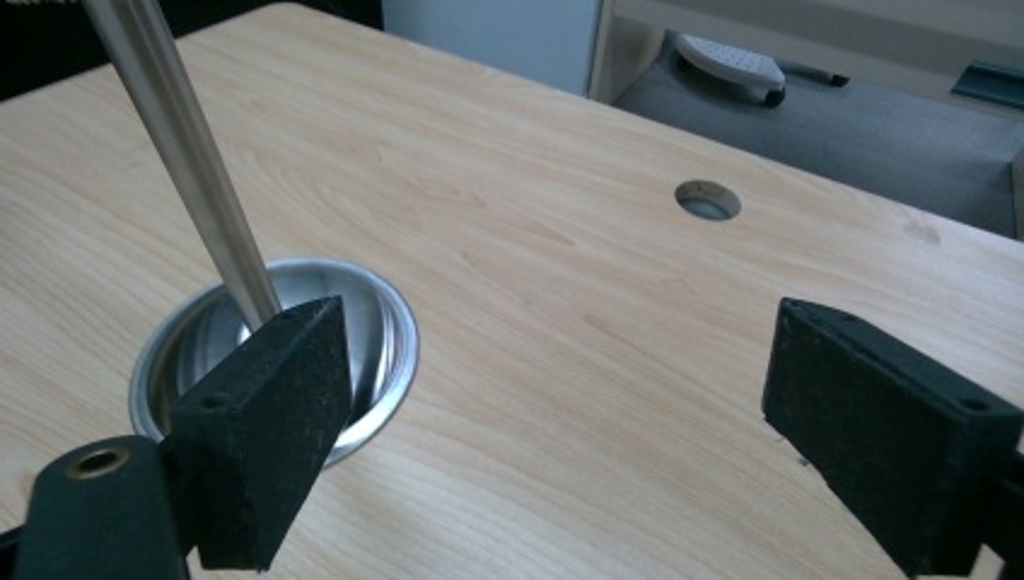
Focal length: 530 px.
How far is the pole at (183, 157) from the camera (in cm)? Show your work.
True size ≈ 1.8 cm
Endpoints: (166, 166), (214, 143)
Size in pixels = sqrt((214 - 166)^2 + (166 - 143)^2) = 53 px
Distance from the camera = focal length * true size / size in pixels = 530 * 1.8 / 53 = 18.0 cm
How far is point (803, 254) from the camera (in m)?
0.36
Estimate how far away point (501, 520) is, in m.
0.23
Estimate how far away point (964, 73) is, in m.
1.09
